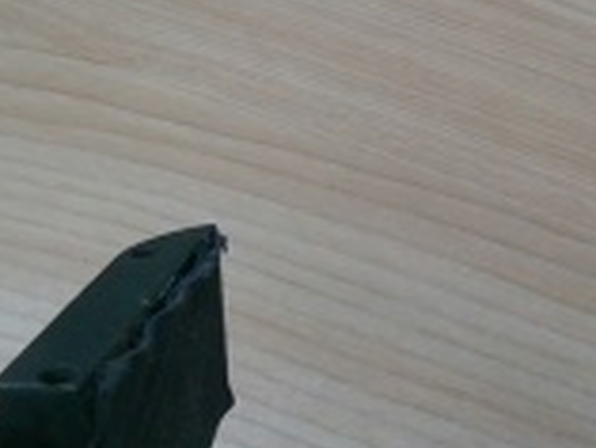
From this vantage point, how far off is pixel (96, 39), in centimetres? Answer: Around 23.1 centimetres.
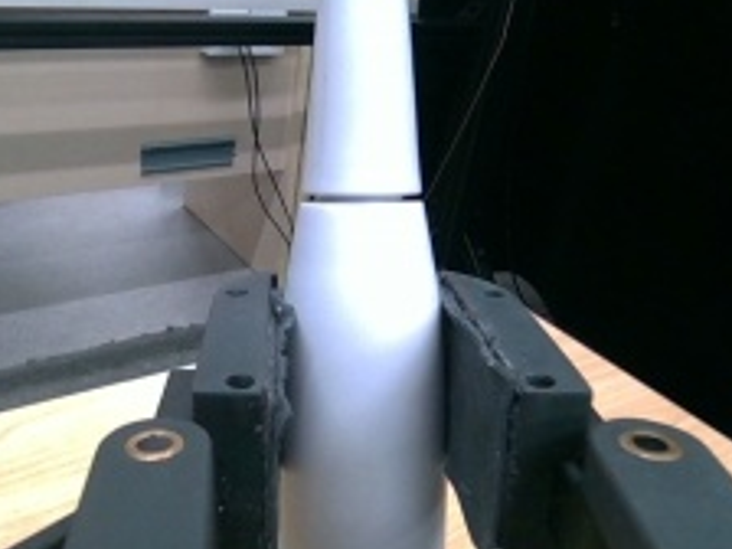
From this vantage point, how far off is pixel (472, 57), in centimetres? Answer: Around 133.5 centimetres.
